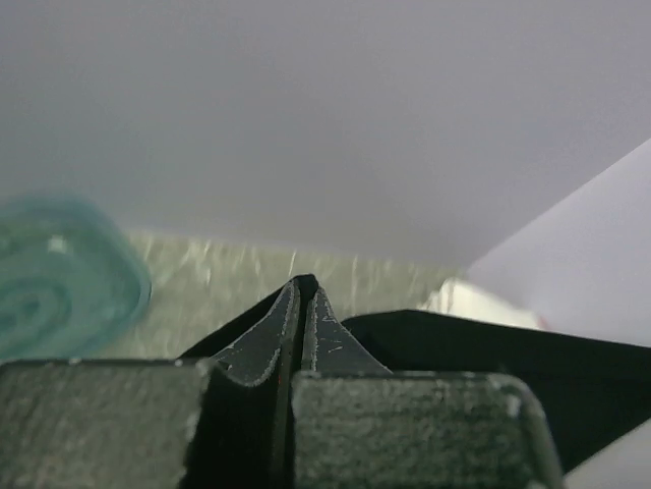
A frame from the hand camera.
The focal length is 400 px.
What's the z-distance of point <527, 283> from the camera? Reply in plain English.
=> That's 917 mm.
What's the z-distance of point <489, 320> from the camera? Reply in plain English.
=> That's 820 mm.
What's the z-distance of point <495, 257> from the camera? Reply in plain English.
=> That's 1002 mm.
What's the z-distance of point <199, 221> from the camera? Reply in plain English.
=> That's 722 mm.
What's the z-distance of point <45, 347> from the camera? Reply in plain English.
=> That's 555 mm.
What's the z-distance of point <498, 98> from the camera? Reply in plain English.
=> That's 594 mm.
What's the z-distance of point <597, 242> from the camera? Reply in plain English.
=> It's roughly 789 mm from the lens.
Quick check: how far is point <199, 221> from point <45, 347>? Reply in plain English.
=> Estimated: 302 mm.
